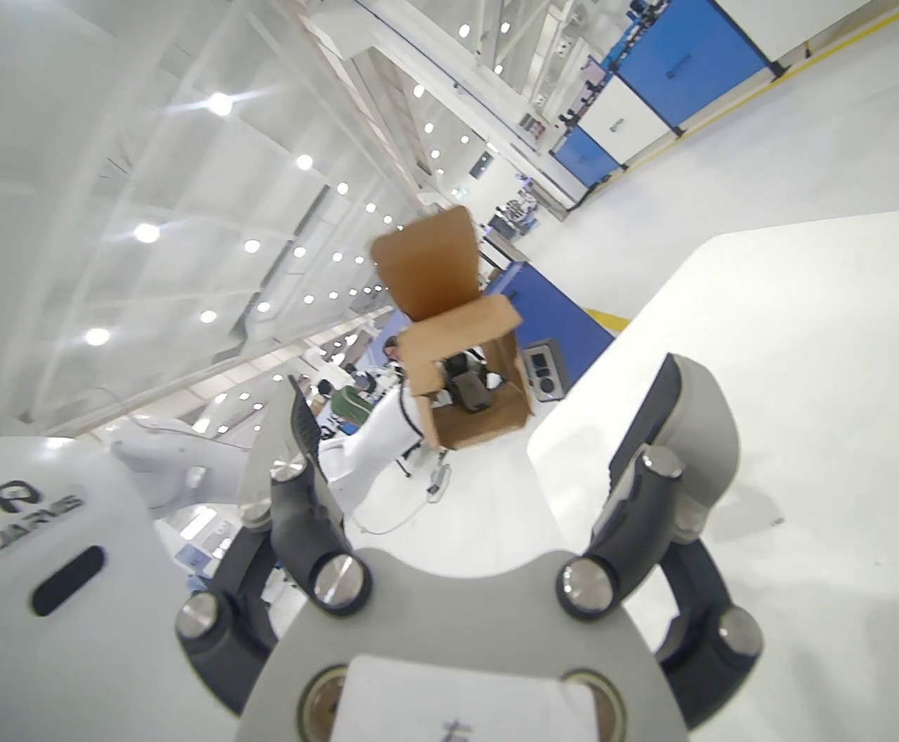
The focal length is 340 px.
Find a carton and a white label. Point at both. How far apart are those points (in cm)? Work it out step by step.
Carton: pixel (425, 263), depth ≈ 23.7 cm
White label: pixel (388, 702), depth ≈ 4.5 cm
Difference across the image ≈ 11.9 cm
Depth difference = 23.7 − 4.5 = 19.2 cm
Distance = √(difference across the image² + depth difference²) = √(11.9² + 19.2²) = 22.6 cm
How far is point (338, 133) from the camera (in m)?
4.816
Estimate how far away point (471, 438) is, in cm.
25.4
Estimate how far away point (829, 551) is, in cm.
24.9
